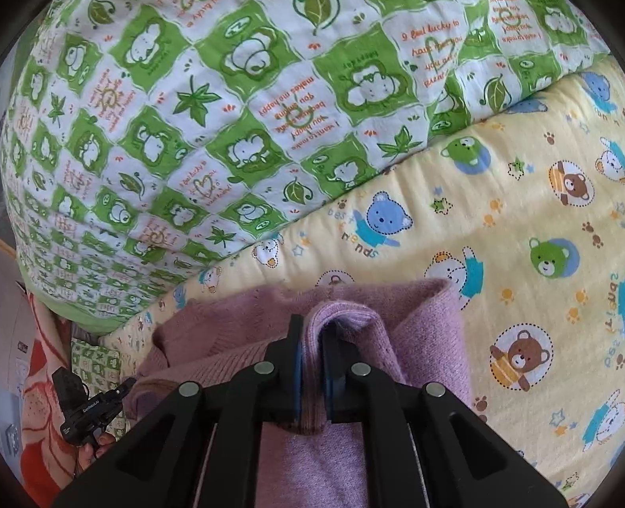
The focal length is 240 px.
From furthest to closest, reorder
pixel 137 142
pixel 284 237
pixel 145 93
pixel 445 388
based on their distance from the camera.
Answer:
pixel 284 237 → pixel 137 142 → pixel 145 93 → pixel 445 388

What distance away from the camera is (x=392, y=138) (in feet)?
0.402

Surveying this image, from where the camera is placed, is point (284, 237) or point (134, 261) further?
point (134, 261)

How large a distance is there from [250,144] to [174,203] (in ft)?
0.260

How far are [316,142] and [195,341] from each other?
0.195 metres

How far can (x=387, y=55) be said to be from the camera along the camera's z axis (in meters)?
0.082

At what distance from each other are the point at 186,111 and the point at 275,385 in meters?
0.140

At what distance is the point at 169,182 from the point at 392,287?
0.519ft

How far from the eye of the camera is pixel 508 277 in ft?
0.289

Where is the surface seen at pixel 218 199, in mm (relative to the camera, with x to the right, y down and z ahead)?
(-68, -39, 165)

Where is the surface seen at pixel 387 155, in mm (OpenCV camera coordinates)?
(45, -59, 134)

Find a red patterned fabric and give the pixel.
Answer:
[39,393]

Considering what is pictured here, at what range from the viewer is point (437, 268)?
11.8 centimetres

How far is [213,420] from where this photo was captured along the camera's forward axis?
62 mm

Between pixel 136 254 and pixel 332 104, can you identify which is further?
pixel 136 254

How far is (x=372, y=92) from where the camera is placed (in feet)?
0.329

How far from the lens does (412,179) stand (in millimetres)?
133

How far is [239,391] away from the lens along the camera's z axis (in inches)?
2.58
